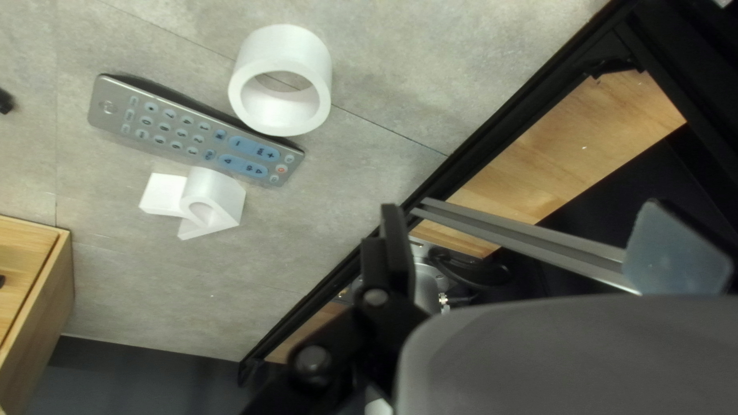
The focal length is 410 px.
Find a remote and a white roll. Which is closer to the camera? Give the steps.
Remote: pixel (139, 110), depth ≈ 28.9 cm
White roll: pixel (283, 48), depth ≈ 25.4 cm
Comparison: 25.4 < 28.9
Closer to the camera: white roll
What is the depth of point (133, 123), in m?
0.30
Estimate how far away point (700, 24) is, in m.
0.22
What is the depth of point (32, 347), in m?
0.42
